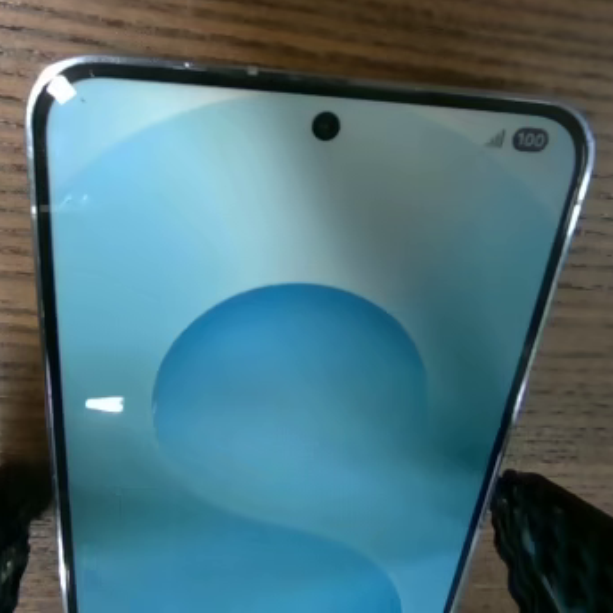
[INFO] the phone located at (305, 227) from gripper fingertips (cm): 4.7
